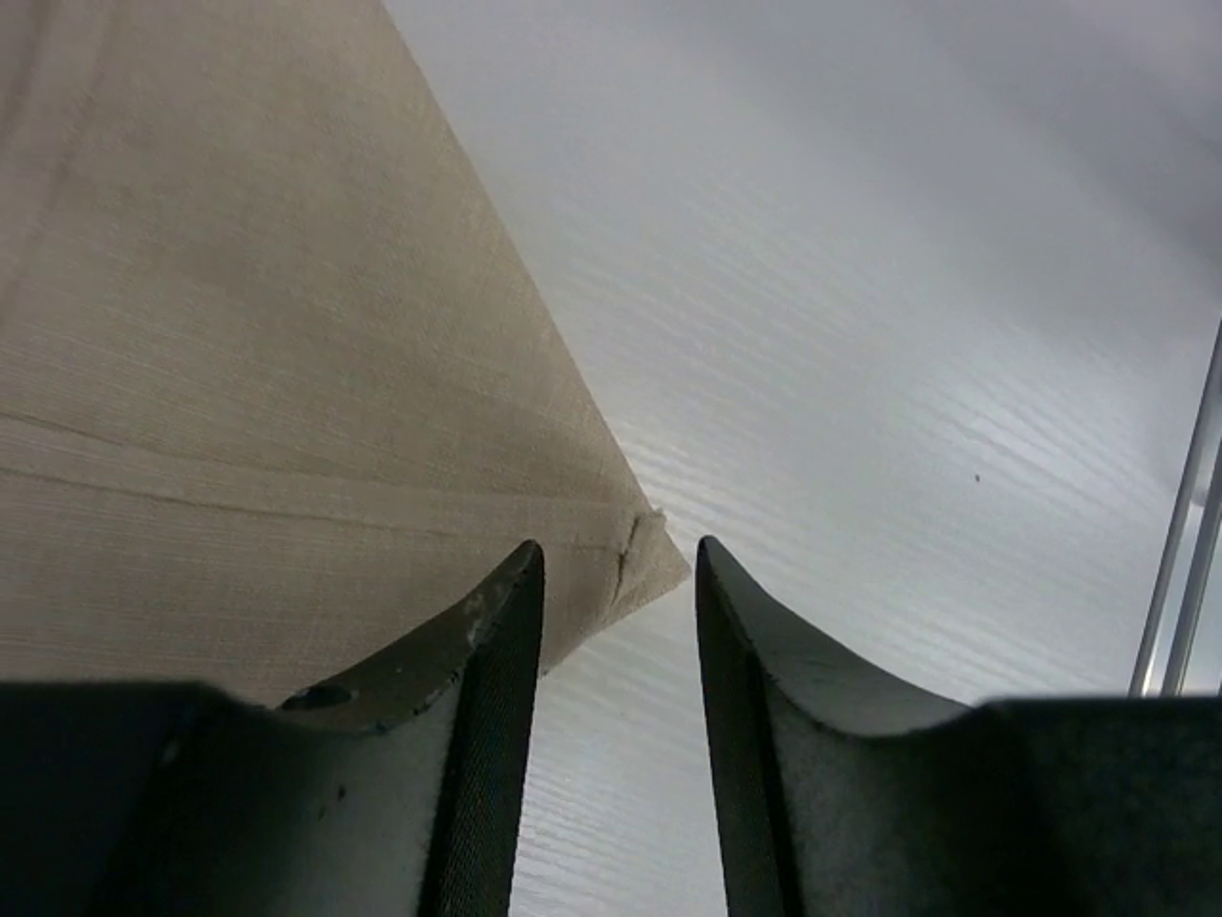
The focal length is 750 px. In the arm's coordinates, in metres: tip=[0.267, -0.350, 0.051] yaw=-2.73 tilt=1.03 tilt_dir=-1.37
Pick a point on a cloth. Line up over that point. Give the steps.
Cloth: pixel (294, 400)
Where the gripper would land: (562, 554)
Offset right in the image ≈ -0.064 m
Offset up in the image ≈ 0.034 m
Image right, in the arm's axes = (cos(yaw), sin(yaw)) = (cos(-2.73), sin(-2.73)) = (-0.916, -0.400)
Image up, in the arm's axes = (-sin(yaw), cos(yaw)) = (0.400, -0.916)
Move = offset right · image right + offset up · image up = -0.064 · (-0.916, -0.400) + 0.034 · (0.400, -0.916) = (0.072, -0.006) m
New position = tip + move = (0.267, -0.350) + (0.072, -0.006) = (0.339, -0.356) m
Distance to move = √(0.072² + (-0.006)²) = 0.072 m
Lined up to begin with (within 0.02 m)? 0.072 ≥ 0.02, so no
